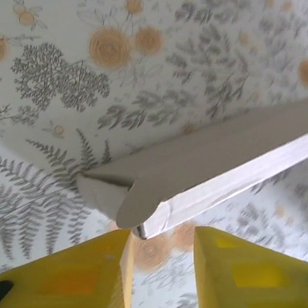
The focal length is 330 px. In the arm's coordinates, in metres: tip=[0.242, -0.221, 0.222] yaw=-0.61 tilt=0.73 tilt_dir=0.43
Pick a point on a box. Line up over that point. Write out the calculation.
Box: at (240, 155)
Spot straight below the gripper: (63, 201)
Offset right in the picture ≈ 0.079 m
Offset up in the picture ≈ 0.031 m
Picture right, in the arm's axes = (cos(yaw), sin(yaw)) = (cos(-0.61), sin(-0.61)) = (0.820, -0.573)
Picture up, in the arm's axes = (-sin(yaw), cos(yaw)) = (0.573, 0.820)
Move = offset right × picture right + offset up × picture up = 0.079 × (0.820, -0.573) + 0.031 × (0.573, 0.820) = (0.083, -0.020) m
Goal = tip + move = (0.242, -0.221) + (0.083, -0.020) = (0.325, -0.241) m
Length of the move = √(0.083² + (-0.020)²) = 0.085 m
Already lined up (within 0.02 m)? 0.085 ≥ 0.02, so no
